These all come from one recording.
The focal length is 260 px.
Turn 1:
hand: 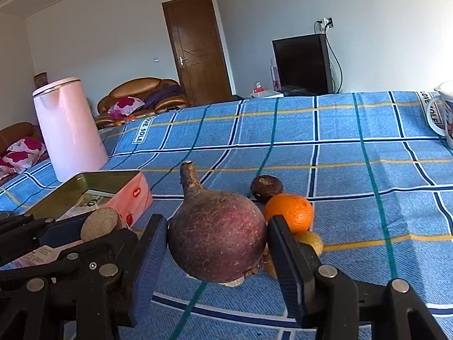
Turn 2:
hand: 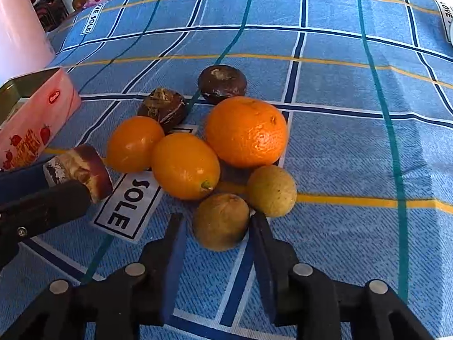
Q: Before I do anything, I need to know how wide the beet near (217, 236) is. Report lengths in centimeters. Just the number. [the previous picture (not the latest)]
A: 4.4
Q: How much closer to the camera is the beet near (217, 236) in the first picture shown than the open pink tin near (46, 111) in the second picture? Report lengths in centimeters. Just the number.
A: 10.3
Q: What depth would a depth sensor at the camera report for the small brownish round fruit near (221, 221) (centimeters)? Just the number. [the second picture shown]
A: 11.1
